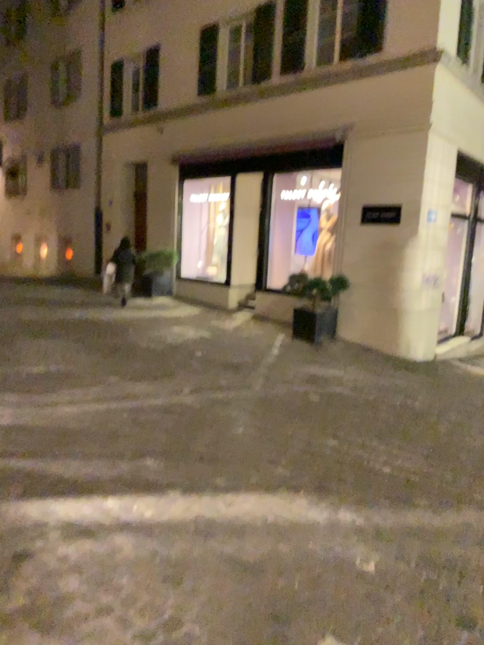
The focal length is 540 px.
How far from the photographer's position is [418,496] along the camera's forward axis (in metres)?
3.50

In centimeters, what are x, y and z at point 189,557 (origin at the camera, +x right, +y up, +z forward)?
(-23, -108, 241)

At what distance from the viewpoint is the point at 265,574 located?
2326 mm

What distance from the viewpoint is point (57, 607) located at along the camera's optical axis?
1.97 m

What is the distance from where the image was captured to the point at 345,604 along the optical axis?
86.2 inches

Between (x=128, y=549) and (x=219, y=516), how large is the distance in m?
0.58

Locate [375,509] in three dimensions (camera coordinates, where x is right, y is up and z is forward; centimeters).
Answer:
(80, -116, 320)

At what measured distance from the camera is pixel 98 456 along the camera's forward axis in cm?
352

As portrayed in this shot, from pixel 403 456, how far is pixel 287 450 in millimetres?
998

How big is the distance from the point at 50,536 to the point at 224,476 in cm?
124

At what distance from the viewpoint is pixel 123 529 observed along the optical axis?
2607mm

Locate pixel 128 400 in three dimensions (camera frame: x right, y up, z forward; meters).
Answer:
(-1.02, -0.77, 4.86)

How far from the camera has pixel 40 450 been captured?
3.51m

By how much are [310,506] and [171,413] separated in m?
1.85

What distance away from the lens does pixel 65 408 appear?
4.46 m

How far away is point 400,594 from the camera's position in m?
2.31
